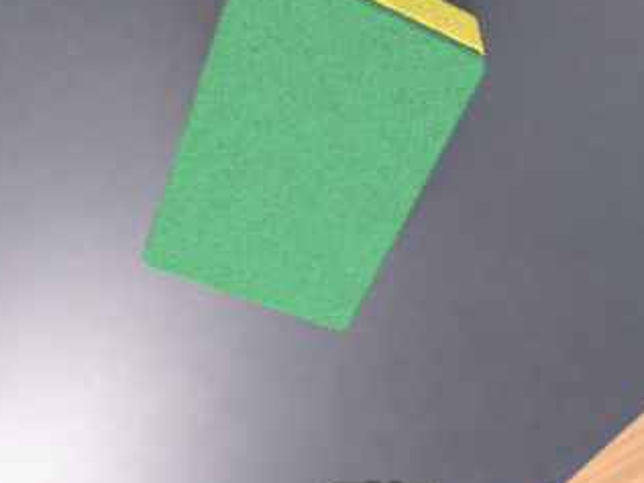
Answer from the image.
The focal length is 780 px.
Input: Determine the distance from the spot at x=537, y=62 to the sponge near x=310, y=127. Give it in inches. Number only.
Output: 3.3
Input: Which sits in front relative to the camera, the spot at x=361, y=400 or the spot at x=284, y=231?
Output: spot at x=284, y=231
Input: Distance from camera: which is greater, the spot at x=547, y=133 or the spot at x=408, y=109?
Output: spot at x=547, y=133
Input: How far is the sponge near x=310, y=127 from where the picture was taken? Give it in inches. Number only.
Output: 9.6
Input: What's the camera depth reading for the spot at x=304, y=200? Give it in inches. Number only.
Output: 10.2
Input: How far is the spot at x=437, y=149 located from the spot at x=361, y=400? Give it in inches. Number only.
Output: 6.2
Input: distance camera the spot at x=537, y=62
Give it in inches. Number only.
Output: 10.5
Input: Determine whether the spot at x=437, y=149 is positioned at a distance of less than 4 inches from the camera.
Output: no
